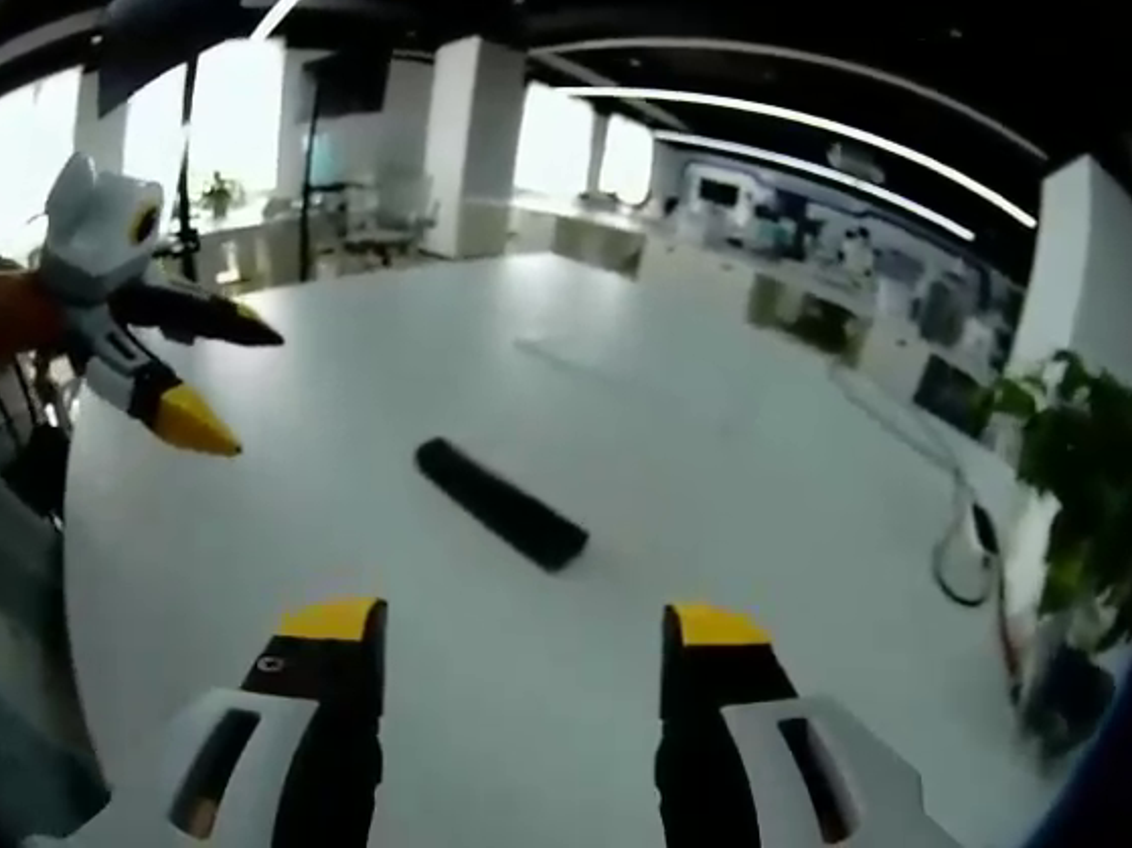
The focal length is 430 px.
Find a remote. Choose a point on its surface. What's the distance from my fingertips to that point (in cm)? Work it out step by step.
Where the fingertips would meet: at (554, 573), depth ≈ 12.8 cm
Remote: at (501, 502), depth ≈ 29.9 cm
Ahead = object depth - fingertip depth = 29.9 - 12.8 = 17.1 cm
Right of the fingertips ≈ -2.3 cm
Down from the fingertips ≈ 1.9 cm
Distance = √(ahead² + right² + down²) = √(17.1² + (-2.3)² + 1.9²) = 17.4 cm
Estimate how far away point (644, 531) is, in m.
0.30
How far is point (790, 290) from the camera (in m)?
2.48
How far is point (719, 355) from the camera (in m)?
0.66
